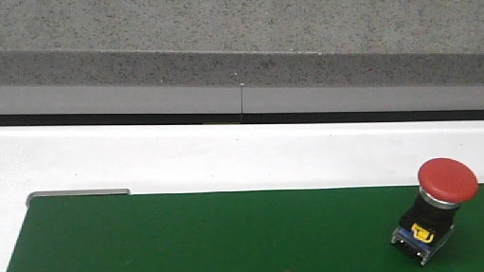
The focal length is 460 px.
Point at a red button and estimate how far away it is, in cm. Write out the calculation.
Pixel: (446, 178)
Opposite edges: (419, 173), (478, 187)
Apparent size = √((478 − 419)² + (187 − 173)²) = 61 px
Physical size ≈ 3.7 cm
Depth = focal length × physical size ÷ apparent size = 460 × 3.7 ÷ 61 = 27.9 cm
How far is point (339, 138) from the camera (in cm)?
53.7
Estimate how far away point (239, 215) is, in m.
0.369
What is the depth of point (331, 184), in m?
0.490
